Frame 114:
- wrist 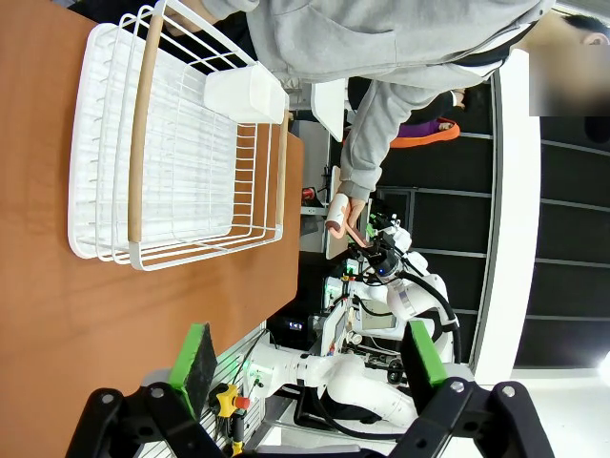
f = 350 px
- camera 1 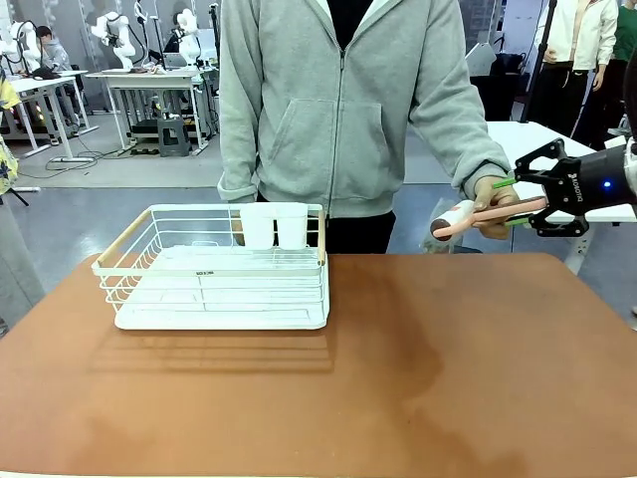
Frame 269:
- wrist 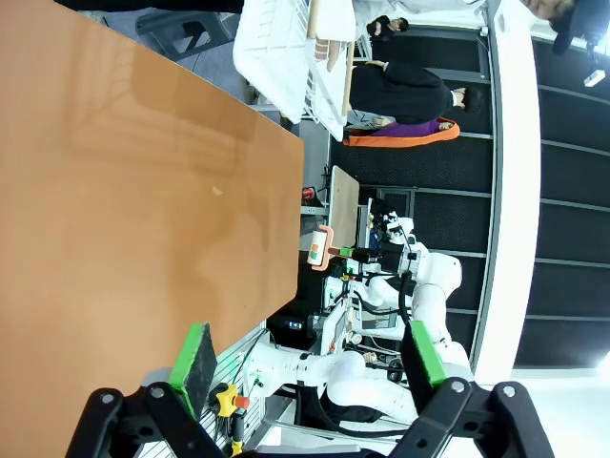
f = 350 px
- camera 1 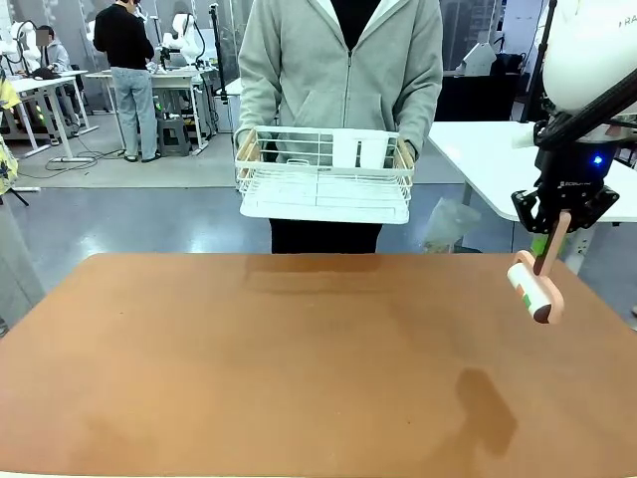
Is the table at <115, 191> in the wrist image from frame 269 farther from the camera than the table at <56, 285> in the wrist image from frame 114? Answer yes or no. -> yes
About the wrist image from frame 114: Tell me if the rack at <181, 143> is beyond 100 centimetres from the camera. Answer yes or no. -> no
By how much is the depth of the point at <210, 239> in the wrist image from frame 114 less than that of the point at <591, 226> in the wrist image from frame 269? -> 216.1 centimetres
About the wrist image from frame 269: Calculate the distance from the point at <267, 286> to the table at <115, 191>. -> 64.2 centimetres
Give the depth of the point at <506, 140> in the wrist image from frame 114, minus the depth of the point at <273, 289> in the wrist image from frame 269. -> 193.0 centimetres
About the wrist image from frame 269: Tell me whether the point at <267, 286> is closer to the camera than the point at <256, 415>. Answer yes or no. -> yes
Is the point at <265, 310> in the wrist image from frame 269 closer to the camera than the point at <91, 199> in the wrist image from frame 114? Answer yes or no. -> no
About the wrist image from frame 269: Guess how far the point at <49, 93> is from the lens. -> 30.0 centimetres
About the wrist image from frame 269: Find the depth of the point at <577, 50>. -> 266.5 centimetres
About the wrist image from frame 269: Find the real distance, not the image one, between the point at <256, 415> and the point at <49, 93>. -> 129.7 centimetres
